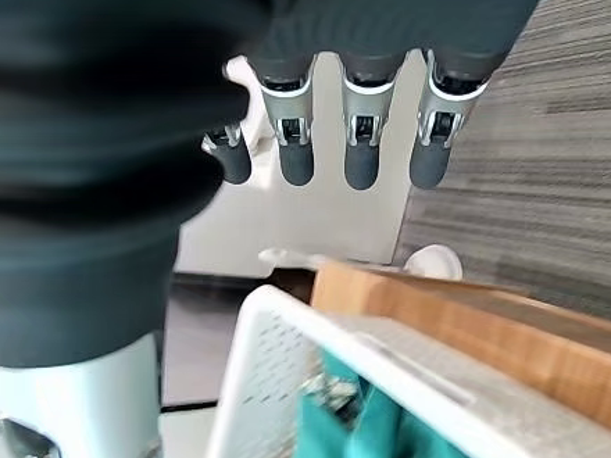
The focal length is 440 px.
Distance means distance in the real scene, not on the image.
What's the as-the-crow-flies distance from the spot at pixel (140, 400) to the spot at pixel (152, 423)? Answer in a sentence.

That's roughly 0.7 centimeters.

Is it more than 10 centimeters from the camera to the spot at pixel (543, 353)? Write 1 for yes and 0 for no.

1

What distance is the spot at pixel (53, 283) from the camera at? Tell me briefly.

Somewhere near 5.9 centimeters.

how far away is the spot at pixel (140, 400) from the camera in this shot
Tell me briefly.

Maybe 7.2 centimeters.

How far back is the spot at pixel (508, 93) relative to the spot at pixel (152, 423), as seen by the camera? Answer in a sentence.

The gap is 72.5 centimeters.

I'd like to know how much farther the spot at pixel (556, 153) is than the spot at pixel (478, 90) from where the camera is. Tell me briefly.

57.4 centimeters.

